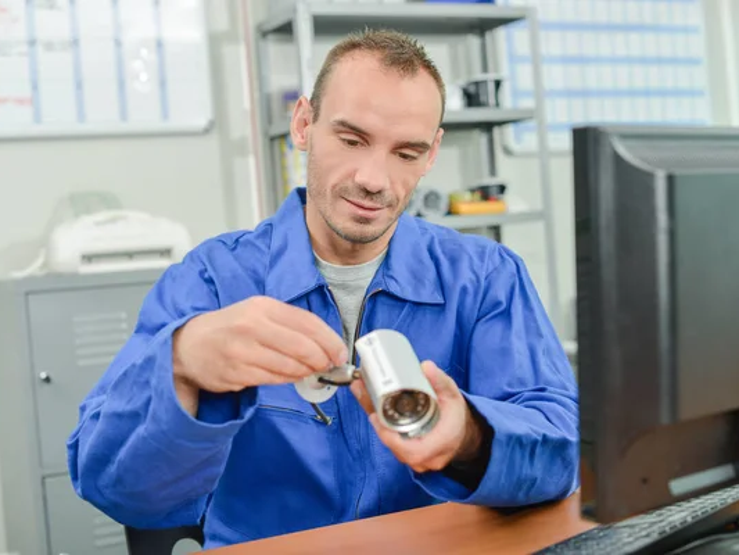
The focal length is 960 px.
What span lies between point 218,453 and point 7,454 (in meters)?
1.96

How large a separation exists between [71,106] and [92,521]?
4.13 ft

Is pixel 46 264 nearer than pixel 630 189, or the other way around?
pixel 630 189

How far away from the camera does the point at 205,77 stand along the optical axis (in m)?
3.09

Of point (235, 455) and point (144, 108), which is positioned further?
point (144, 108)

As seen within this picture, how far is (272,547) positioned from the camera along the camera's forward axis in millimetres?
1103

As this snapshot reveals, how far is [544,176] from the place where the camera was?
11.0 feet

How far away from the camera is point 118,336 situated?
255 cm

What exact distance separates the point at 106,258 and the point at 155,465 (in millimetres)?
1681

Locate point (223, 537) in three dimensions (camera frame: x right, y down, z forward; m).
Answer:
(-0.20, 0.35, 1.30)

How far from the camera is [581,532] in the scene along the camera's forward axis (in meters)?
1.08

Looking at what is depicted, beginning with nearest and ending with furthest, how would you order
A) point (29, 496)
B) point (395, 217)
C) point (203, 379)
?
point (203, 379) → point (395, 217) → point (29, 496)

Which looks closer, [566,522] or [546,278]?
[566,522]

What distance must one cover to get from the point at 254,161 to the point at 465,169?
85cm

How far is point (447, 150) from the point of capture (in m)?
3.54

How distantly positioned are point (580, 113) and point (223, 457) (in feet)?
10.1

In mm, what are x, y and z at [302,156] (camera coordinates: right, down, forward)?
(-208, -379, 2988)

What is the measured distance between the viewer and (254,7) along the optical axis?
3211 mm

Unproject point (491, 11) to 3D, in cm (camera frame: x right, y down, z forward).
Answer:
(41, -90, 325)

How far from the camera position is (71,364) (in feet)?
8.18

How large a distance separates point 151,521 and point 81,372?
138 centimetres

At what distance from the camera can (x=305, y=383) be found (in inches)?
37.9

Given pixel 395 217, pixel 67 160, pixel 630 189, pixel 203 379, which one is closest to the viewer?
pixel 630 189
